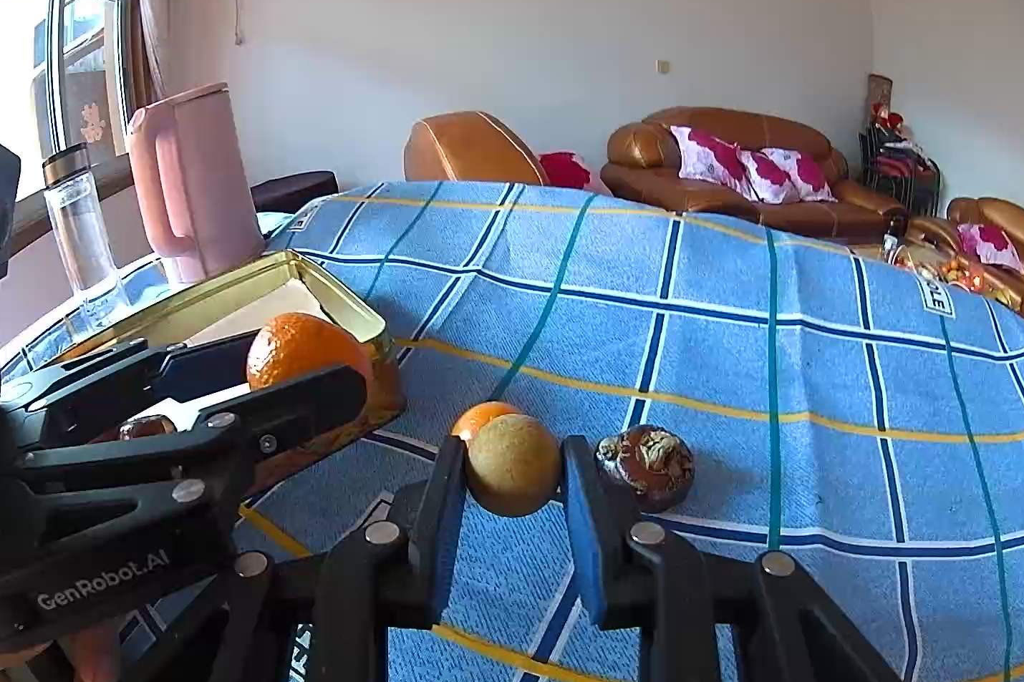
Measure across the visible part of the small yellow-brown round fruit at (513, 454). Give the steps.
Actual span: about 2.7 cm
Edge pixels: (513, 413), (513, 517)
Apparent span = 517 - 413 = 104 px
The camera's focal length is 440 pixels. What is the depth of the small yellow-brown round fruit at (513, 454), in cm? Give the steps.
Distance = focal length * actual span / apparent span = 440 * 2.7 / 104 = 11.4 cm
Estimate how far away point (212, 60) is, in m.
1.68
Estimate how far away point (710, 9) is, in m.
2.11
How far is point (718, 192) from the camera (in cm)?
191.2
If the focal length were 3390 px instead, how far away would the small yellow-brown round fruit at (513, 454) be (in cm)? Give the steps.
Distance = focal length * actual span / apparent span = 3390 * 2.7 / 104 = 88.0 cm
